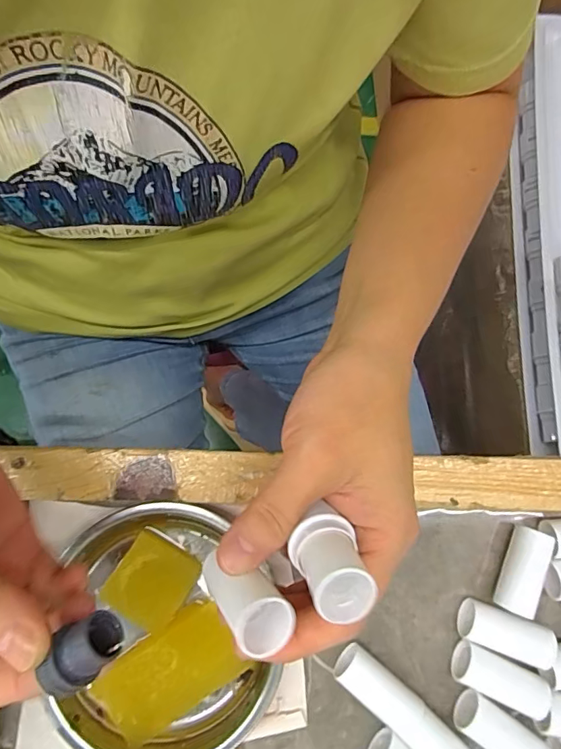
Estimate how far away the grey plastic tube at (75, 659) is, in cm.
15.8
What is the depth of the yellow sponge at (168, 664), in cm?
24.2
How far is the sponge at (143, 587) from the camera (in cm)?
25.1
